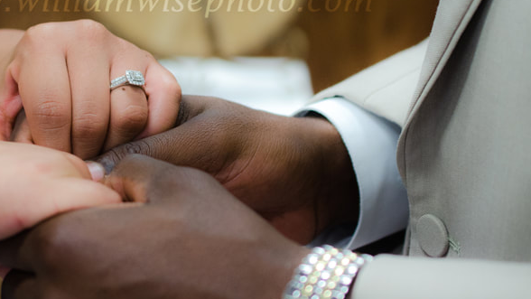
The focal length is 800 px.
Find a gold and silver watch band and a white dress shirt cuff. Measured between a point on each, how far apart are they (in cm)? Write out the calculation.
Gold and silver watch band: pixel (316, 287), depth ≈ 31.2 cm
White dress shirt cuff: pixel (367, 171), depth ≈ 47.1 cm
Gap across the image ≈ 6.8 cm
Depth gap = 47.1 - 31.2 = 15.9 cm
Total distance = sqrt(gap across the image^2 + depth gap^2) = sqrt(6.8^2 + 15.9^2) = 17.3 cm
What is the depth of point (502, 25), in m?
0.341
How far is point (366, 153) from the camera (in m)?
0.474
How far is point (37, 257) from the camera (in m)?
0.319
